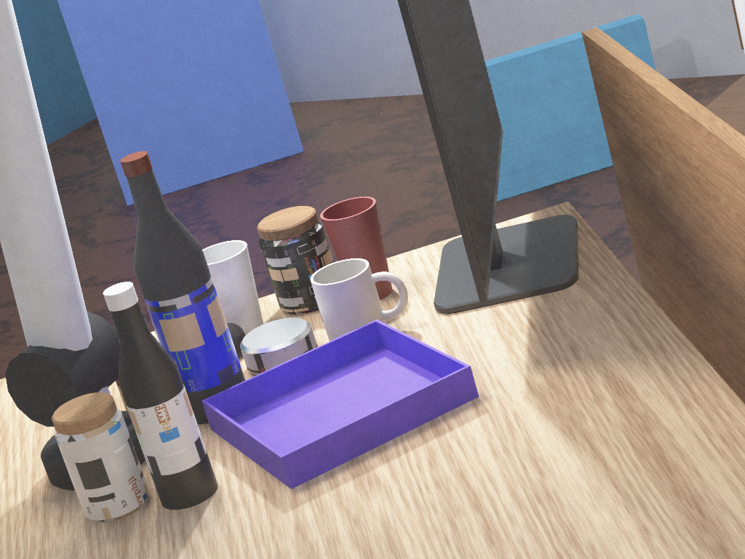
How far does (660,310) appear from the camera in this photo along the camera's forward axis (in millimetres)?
1958

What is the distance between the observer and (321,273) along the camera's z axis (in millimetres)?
2116

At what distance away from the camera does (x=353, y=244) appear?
2170 mm

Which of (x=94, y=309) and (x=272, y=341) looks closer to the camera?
(x=272, y=341)

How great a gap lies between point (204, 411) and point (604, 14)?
331.3 centimetres

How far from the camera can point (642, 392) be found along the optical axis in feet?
5.879

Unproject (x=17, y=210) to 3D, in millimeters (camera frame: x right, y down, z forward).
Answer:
(-354, -68, 1833)

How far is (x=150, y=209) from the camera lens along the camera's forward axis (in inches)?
76.35

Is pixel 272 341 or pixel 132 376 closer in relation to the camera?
pixel 132 376

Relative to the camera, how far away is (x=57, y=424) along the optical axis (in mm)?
1815

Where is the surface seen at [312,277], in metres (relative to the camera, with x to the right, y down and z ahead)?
(-0.068, -0.002, 2.099)

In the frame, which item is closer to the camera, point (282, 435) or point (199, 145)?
point (282, 435)

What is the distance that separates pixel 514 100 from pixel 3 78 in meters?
2.755

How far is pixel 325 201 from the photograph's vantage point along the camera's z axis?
4.889 metres

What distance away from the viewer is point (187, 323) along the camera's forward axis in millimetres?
1963

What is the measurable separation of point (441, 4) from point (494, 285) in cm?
32.6

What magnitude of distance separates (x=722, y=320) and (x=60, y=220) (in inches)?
28.44
